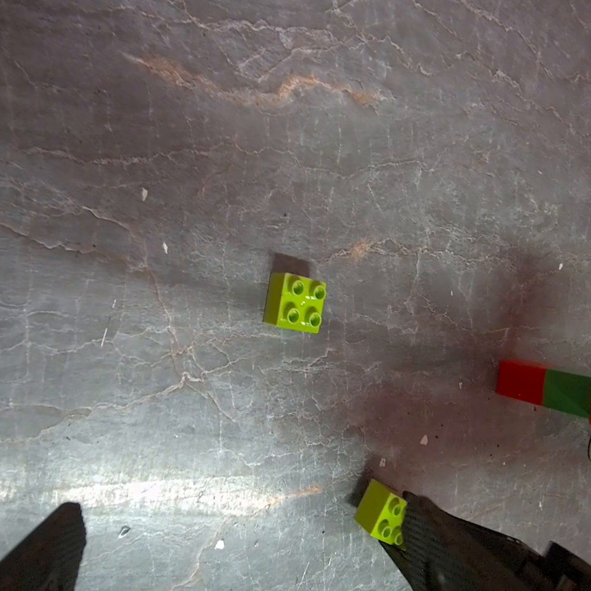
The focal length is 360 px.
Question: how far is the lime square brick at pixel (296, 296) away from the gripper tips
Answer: Approx. 14.2 centimetres.

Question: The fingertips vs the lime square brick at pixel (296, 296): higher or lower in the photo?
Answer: Lower.

